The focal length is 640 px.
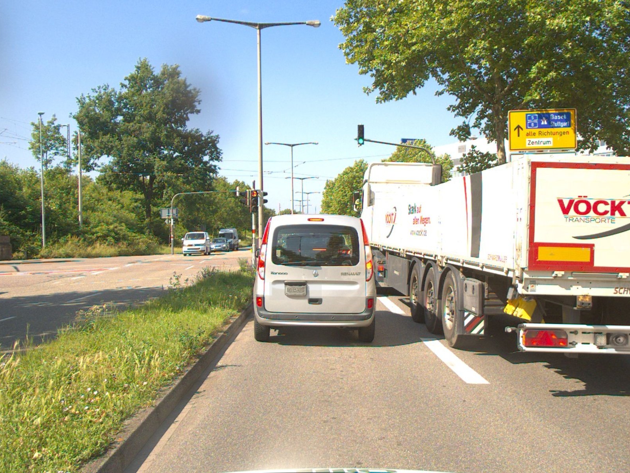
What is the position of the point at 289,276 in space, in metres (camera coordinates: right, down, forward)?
(-0.35, 0.53, 8.73)

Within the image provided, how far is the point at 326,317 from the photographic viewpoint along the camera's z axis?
8642mm

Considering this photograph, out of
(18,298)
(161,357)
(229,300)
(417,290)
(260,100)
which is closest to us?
(161,357)

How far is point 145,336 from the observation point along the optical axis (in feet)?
24.6

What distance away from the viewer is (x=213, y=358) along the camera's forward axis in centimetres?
767

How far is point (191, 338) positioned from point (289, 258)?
2.18 m

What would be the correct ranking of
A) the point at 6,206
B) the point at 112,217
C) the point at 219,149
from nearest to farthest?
the point at 6,206 → the point at 112,217 → the point at 219,149

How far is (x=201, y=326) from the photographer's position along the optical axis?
8588 millimetres

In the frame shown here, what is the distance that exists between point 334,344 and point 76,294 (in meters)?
12.0

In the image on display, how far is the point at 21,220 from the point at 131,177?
27037 mm

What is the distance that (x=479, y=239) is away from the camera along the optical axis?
7342 millimetres

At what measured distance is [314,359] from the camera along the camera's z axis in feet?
26.3

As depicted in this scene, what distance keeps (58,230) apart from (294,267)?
45542mm

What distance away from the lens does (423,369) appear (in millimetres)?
7379

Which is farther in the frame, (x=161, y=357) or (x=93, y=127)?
(x=93, y=127)

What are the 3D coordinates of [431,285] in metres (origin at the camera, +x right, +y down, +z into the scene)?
(1.92, 0.77, 10.46)

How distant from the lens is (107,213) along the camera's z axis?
63391 millimetres

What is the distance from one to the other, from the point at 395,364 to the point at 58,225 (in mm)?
46522

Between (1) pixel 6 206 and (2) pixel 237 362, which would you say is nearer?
(2) pixel 237 362

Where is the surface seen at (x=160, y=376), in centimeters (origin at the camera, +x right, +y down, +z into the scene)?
(-142, 123, 586)

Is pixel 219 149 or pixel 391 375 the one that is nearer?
pixel 391 375

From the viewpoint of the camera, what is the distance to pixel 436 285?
995 cm

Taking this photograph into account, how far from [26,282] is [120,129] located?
54.4 meters
